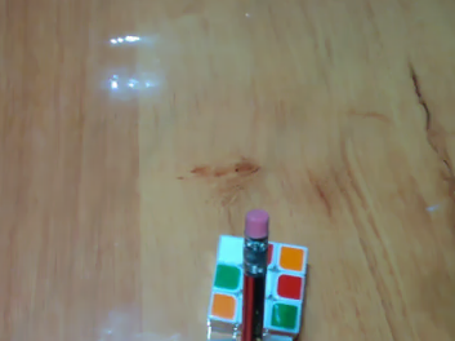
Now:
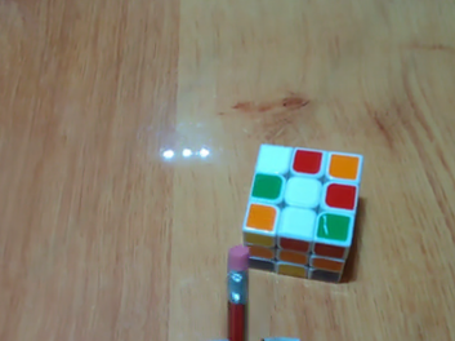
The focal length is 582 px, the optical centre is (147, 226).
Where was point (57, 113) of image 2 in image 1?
[26, 175]
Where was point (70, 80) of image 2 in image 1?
[36, 140]
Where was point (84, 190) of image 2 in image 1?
[58, 256]
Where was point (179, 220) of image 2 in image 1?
[148, 285]
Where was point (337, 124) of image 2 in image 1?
[284, 191]
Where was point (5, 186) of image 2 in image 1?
out of view
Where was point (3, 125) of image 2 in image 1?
out of view
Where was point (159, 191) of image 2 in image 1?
[127, 257]
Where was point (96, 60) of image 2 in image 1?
[59, 119]
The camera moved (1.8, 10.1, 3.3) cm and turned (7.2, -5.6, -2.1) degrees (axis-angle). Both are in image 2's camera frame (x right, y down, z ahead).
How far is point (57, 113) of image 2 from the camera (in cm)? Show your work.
Match in image 1: (26, 175)
Lens distortion: small
Corrected for the turn = (26, 175) rotated by (-7.2, 5.6, 2.1) degrees = (85, 245)
Disparity in y = 245 - 113 = 132 px
Pixels from centre = 245 - 226 = 19 px
Depth = (focal length × move down - pixels from centre × move ahead) / disparity = (582 × 10.1 - 19 × 3.3) / 132 = (5878.2 - 62.7) / 132 = 5815.5 / 132 = 44.1 cm
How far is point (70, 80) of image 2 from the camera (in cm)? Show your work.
Match in image 1: (36, 140)
Lens distortion: small
Corrected for the turn = (36, 140) rotated by (-7.2, 5.6, 2.1) degrees = (97, 212)
Disparity in y = 212 - 80 = 132 px
Pixels from centre = 212 - 226 = -14 px
Depth = (focal length × move down - pixels from centre × move ahead) / disparity = (582 × 10.1 - (-14) × 3.3) / 132 = (5878.2 - (-46.2)) / 132 = 5924.4 / 132 = 44.9 cm
